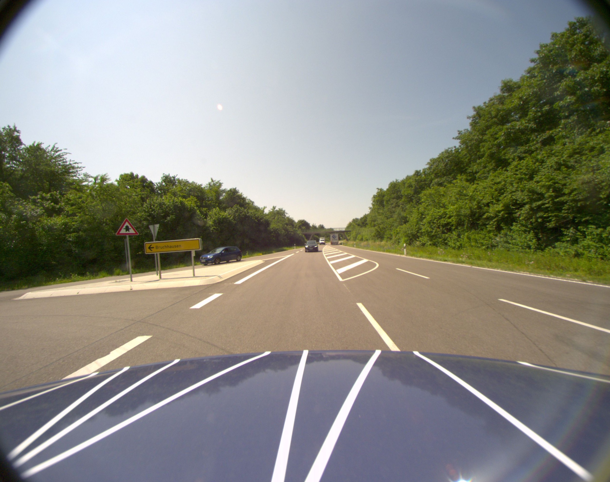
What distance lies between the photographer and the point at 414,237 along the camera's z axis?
3053 cm

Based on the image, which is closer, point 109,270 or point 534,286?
point 534,286

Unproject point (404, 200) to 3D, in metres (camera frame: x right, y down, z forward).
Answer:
(24.61, -10.75, 53.44)

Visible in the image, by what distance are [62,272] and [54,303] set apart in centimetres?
1281

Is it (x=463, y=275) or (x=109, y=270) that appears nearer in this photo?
(x=463, y=275)

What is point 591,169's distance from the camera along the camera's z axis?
1079 cm

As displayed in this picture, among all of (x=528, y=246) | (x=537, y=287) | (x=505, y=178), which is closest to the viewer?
(x=537, y=287)

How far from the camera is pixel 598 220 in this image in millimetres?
10176

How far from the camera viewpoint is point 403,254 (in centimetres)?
2130

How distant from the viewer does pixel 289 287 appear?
7.94 metres

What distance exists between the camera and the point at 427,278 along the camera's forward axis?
8.81 m

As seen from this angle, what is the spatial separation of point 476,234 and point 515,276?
9.96 metres

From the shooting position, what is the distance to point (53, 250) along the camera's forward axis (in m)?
15.9

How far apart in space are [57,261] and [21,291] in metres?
4.57

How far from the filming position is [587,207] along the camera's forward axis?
10344mm

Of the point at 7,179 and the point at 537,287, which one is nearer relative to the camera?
the point at 537,287

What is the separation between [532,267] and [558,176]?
5947 millimetres

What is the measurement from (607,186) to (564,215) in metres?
2.15

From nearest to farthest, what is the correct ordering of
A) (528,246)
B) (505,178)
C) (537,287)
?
(537,287) < (528,246) < (505,178)

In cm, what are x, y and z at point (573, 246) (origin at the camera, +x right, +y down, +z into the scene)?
(1421, 15, 1137)

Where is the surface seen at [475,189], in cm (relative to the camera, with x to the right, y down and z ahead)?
(1532, -485, 1938)

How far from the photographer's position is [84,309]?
625cm

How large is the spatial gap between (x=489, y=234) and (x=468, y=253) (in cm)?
265
